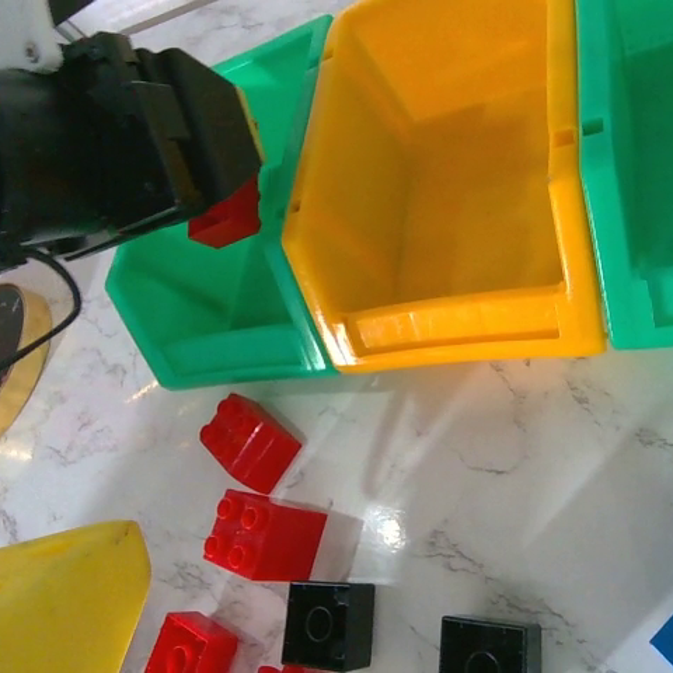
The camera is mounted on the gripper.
The left/right gap between the gripper fingers and the held red lego measures 3.3 in left.
In the wrist view, the vertical jog that puts the tool tip in line with the held red lego is 0.9 in up.
The remaining forward travel before the fingers are even with the held red lego is 6.3 in.
